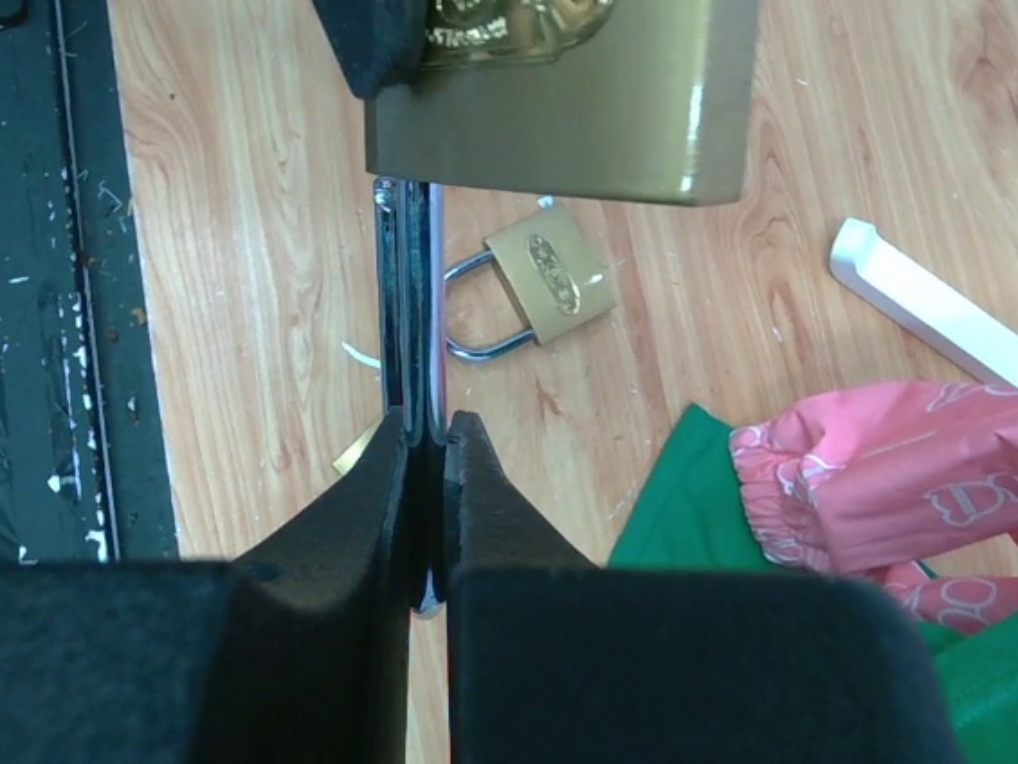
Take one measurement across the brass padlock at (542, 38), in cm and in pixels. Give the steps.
Actual size: about 3.6 cm
Opposite edges: (428, 30), (753, 54)
Size in pixels = sqrt((753 - 428)^2 + (54 - 30)^2) = 326 px
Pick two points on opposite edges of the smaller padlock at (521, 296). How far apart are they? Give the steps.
Actual size: about 6.6 cm
Opposite edges: (490, 236), (546, 343)
Size in pixels = sqrt((546 - 490)^2 + (343 - 236)^2) = 121 px
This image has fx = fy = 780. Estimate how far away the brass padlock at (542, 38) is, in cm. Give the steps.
Depth = focal length * actual size / size in pixels = 780 * 3.6 / 326 = 8.6 cm
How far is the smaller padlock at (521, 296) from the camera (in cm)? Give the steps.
Depth = focal length * actual size / size in pixels = 780 * 6.6 / 121 = 42.5 cm
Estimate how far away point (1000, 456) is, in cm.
27.9
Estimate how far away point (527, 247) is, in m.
0.428
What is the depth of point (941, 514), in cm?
32.2
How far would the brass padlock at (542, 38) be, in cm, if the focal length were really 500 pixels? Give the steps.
Depth = focal length * actual size / size in pixels = 500 * 3.6 / 326 = 5.5 cm
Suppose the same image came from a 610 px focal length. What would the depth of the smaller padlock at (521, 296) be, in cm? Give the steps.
Depth = focal length * actual size / size in pixels = 610 * 6.6 / 121 = 33.3 cm
